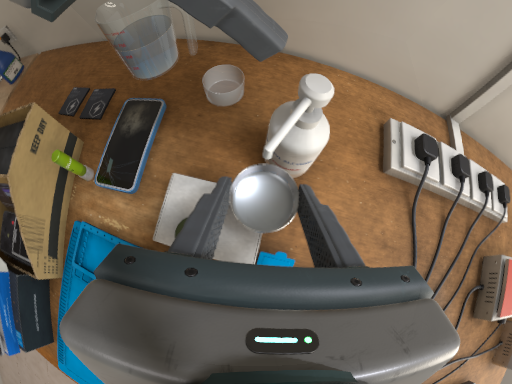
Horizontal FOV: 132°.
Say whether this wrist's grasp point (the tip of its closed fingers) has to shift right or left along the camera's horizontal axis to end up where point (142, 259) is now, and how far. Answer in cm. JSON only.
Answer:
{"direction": "left", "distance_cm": 4.9}

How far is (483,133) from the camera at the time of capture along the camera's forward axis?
1.052 feet

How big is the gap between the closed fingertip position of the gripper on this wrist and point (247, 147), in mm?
116

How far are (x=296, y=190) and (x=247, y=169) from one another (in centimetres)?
4.9

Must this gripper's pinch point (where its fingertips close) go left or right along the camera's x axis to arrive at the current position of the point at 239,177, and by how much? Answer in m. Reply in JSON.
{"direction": "left", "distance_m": 0.023}

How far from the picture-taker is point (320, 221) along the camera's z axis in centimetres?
13.7

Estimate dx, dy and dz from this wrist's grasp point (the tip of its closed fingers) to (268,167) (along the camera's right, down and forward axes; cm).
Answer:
(0.4, -2.4, 0.2)

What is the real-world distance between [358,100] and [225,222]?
304mm

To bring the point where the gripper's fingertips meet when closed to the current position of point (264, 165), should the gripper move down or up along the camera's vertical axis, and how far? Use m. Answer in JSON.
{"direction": "up", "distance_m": 0.025}

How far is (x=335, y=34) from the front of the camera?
0.292m

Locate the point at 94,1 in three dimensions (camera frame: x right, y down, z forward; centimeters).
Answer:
(-34.8, -41.0, 25.6)

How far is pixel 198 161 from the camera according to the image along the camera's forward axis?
29.7 cm

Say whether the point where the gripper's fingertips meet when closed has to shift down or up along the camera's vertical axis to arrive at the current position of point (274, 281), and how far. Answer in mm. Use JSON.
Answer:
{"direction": "down", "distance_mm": 30}

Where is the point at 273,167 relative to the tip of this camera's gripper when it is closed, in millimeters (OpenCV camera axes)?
(9, -23, 0)

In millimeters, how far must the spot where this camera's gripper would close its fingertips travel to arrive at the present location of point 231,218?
57

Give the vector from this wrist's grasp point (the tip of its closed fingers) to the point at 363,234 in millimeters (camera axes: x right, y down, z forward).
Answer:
(142, 59, 72)

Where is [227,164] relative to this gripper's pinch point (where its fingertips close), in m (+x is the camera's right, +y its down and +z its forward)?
(-0.046, -0.038, 0.089)

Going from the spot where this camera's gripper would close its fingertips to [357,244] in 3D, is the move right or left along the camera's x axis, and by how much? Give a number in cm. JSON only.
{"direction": "right", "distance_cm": 13.1}

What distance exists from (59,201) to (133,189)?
140mm

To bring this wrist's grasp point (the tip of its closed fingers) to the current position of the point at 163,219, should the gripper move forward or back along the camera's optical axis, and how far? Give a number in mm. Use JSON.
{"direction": "forward", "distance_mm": 31}
